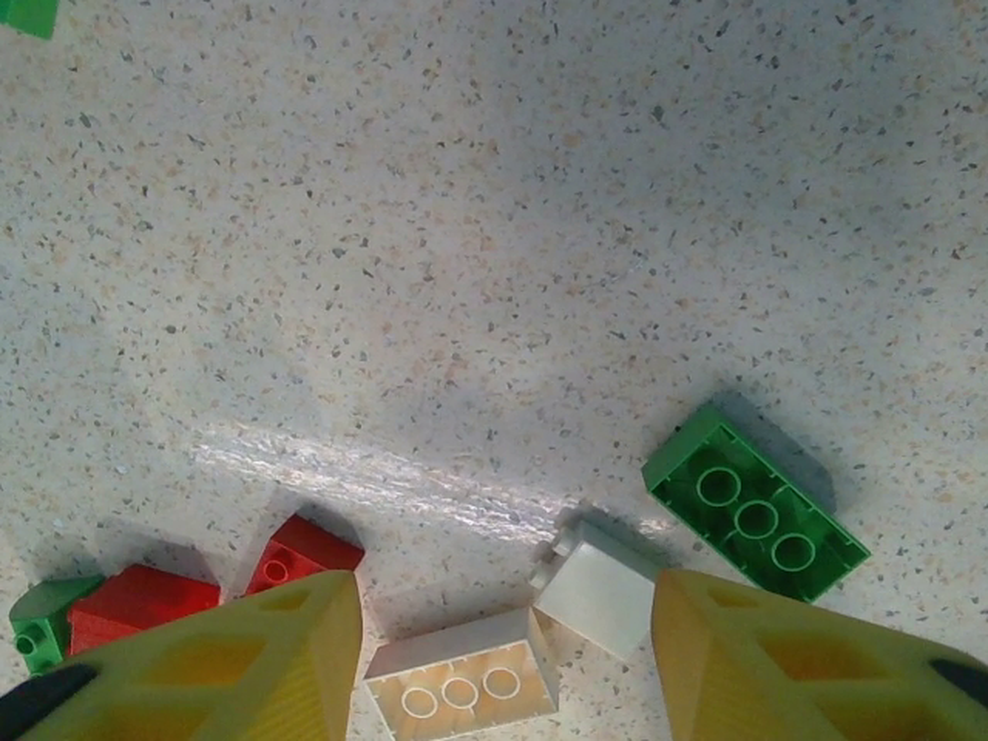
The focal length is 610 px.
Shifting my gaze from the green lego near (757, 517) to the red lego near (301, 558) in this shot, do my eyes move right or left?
left
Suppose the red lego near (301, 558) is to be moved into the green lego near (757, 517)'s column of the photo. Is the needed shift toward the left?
no
